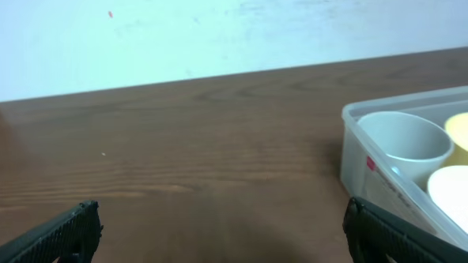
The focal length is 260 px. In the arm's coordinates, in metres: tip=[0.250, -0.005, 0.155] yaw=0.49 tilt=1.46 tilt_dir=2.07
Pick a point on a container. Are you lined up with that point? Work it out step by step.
Container: pixel (374, 181)
Spot straight below the gripper: below the image
Offset right in the image ≈ 0.130 m
Offset up in the image ≈ 0.097 m
Image right, in the arm's axes = (cos(yaw), sin(yaw)) = (cos(0.49), sin(0.49)) = (0.882, 0.471)
Image up, in the arm's axes = (-sin(yaw), cos(yaw)) = (-0.471, 0.882)
Move = offset right · image right + offset up · image up = 0.130 · (0.882, 0.471) + 0.097 · (-0.471, 0.882) = (0.069, 0.147) m
Target = tip + move = (0.250, -0.005) + (0.069, 0.147) = (0.319, 0.142) m
Length of the move = √(0.069² + 0.147²) = 0.162 m
Lined up (within 0.02 m)? 0.162 ≥ 0.02, so no
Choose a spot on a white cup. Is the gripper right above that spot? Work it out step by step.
White cup: pixel (413, 140)
Spot straight below the gripper: below the image
Offset right in the image ≈ 0.192 m
Offset up in the image ≈ 0.145 m
Image right, in the arm's axes = (cos(yaw), sin(yaw)) = (cos(0.49), sin(0.49)) = (0.882, 0.471)
Image up, in the arm's axes = (-sin(yaw), cos(yaw)) = (-0.471, 0.882)
Move = offset right · image right + offset up · image up = 0.192 · (0.882, 0.471) + 0.145 · (-0.471, 0.882) = (0.101, 0.218) m
Target = tip + move = (0.250, -0.005) + (0.101, 0.218) = (0.351, 0.213) m
Length of the move = √(0.101² + 0.218²) = 0.240 m
Lined up (within 0.02 m)? 0.240 ≥ 0.02, so no
